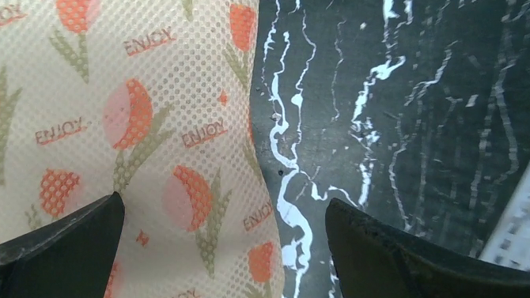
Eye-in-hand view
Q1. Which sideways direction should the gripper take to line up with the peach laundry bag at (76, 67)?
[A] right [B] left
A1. [B]

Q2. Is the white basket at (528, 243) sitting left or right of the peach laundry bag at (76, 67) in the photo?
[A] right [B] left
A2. [A]

